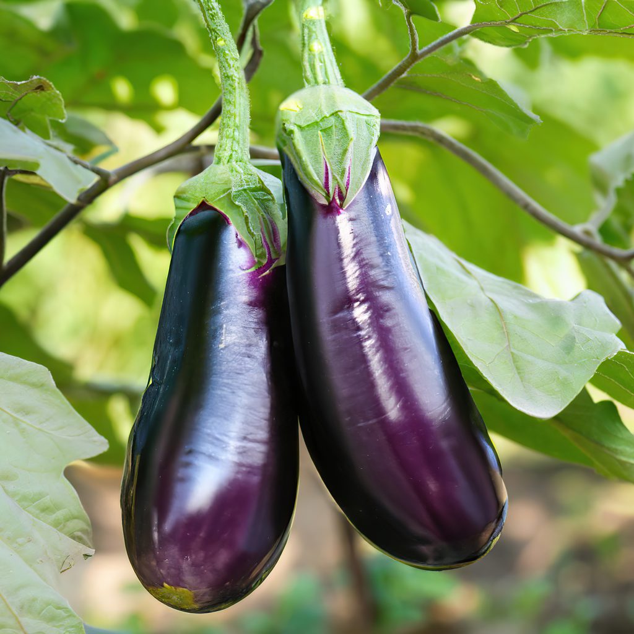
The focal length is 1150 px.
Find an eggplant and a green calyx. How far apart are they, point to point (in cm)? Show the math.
Eggplant: pixel (385, 384), depth ~ 44.3 cm
Green calyx: pixel (329, 140), depth ~ 47.5 cm
Offset in the image plane ~ 10.0 cm
Depth offset = 47.5 - 44.3 = 3.2 cm
Total distance = sqrt(offset in the image plane**2 + depth offset**2) = sqrt(10.0**2 + 3.2**2) = 10.5 cm
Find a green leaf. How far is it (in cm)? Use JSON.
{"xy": [517, 329], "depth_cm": 49.5}
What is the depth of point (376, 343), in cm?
44.6
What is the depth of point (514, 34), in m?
0.55
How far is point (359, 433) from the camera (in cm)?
44.3
